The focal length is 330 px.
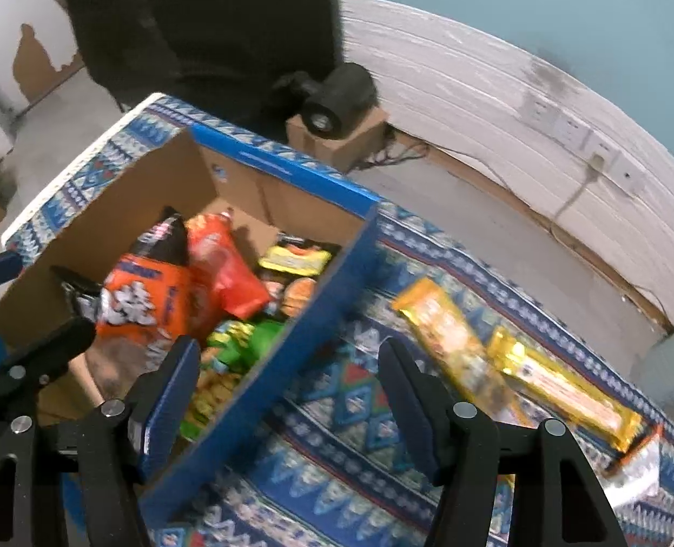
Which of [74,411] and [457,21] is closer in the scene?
[74,411]

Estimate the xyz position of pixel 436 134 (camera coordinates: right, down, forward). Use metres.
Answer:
(0.282, -0.374, 0.833)

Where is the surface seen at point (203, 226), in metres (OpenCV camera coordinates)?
(-0.120, -0.042, 0.283)

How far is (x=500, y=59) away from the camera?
547 millimetres

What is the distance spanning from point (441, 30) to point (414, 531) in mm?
855

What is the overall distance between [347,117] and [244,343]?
665 mm

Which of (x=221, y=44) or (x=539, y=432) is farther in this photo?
(x=221, y=44)

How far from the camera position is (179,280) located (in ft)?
0.69

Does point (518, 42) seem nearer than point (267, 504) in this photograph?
No

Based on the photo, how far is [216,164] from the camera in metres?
0.33

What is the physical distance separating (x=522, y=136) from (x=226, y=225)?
720 millimetres

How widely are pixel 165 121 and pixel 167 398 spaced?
0.49 meters

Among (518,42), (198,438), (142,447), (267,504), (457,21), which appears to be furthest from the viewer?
(457,21)

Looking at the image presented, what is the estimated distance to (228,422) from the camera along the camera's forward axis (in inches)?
6.90

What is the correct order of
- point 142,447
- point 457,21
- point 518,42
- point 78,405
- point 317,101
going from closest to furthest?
1. point 142,447
2. point 78,405
3. point 518,42
4. point 457,21
5. point 317,101

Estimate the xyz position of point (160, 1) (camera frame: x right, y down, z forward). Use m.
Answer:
(-0.266, -0.444, 0.347)

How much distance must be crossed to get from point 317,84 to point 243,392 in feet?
2.56

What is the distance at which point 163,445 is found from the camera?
0.229ft

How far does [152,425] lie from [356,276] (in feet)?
0.69

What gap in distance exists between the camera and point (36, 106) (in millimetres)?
1282

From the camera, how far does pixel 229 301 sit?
0.26 meters

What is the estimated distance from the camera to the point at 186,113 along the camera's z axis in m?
0.43

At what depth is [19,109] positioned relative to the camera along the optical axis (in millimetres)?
1233
